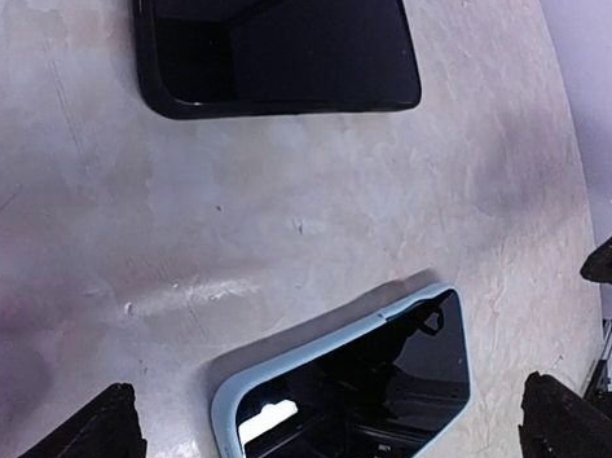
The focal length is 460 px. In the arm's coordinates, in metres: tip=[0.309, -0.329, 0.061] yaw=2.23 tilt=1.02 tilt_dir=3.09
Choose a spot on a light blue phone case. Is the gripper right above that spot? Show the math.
Light blue phone case: pixel (241, 383)
Where the gripper would land: (199, 377)
Error right in the picture ≈ 0.009 m
Error up in the picture ≈ -0.001 m
Picture right, in the arm's axes = (cos(yaw), sin(yaw)) = (cos(2.23), sin(2.23)) = (-0.612, 0.790)
Picture up, in the arm's axes = (-sin(yaw), cos(yaw)) = (-0.790, -0.612)
Move = error right × picture right + error up × picture up = 0.009 × (-0.612, 0.790) + (-0.001) × (-0.790, -0.612) = (-0.005, 0.008) m
Goal = tip + move = (0.309, -0.329) + (-0.005, 0.008) = (0.304, -0.321) m
Distance to move = √((-0.005)² + 0.008²) = 0.009 m
Lined up (within 0.02 m)? 0.009 < 0.02, so yes
